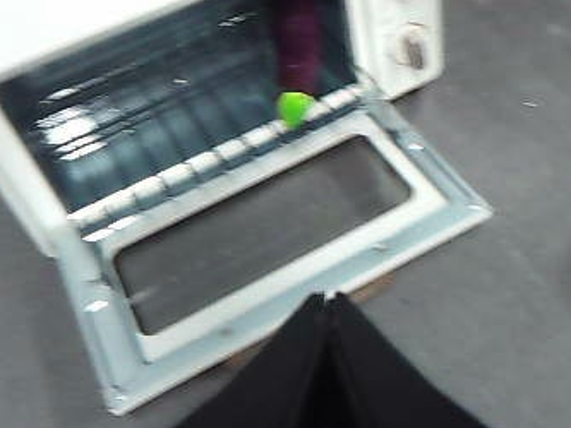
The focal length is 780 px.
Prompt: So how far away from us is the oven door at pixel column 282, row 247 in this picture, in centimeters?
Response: 61.8 centimeters

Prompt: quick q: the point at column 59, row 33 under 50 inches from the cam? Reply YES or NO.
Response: YES

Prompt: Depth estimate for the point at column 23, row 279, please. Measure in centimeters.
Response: 64.5 centimeters

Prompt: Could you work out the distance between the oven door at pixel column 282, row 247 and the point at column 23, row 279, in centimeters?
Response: 21.1 centimeters

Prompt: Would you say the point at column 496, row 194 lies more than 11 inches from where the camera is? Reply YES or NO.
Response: YES

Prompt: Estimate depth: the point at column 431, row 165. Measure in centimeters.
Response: 58.7 centimeters

